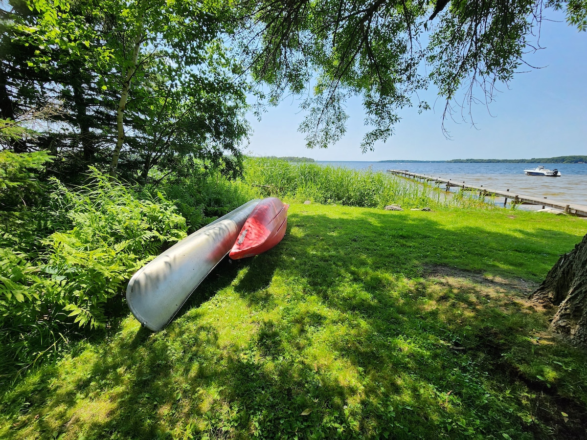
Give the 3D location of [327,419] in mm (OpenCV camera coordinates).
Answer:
(272, 1577, 1722)

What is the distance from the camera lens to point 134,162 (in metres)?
5.61

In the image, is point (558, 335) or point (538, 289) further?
point (538, 289)

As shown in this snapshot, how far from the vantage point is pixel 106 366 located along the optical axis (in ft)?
7.04

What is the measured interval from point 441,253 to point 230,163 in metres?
6.24

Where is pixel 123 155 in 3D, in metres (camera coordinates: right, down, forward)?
(-4.22, -1.60, 5.40)

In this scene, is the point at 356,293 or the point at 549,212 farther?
the point at 549,212

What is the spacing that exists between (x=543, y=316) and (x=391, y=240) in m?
2.95

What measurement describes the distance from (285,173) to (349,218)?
5978mm

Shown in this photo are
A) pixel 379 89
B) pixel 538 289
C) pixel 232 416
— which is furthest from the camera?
pixel 379 89

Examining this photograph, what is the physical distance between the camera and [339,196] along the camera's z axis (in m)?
11.2

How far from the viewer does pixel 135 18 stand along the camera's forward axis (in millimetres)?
3852

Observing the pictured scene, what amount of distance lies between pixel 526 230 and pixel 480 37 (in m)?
5.47

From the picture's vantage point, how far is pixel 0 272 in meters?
1.77

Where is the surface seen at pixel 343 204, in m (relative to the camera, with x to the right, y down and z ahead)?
(2.49, -0.80, 10.94)

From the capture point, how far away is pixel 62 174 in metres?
4.43

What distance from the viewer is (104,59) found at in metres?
3.87

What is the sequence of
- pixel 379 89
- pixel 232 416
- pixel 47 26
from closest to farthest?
pixel 232 416
pixel 47 26
pixel 379 89

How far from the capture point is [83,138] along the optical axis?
15.1ft

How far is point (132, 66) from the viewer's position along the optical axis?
3.98m

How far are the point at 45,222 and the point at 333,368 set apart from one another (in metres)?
4.20

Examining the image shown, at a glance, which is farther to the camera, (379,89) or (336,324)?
(379,89)

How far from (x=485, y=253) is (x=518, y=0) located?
4.25m
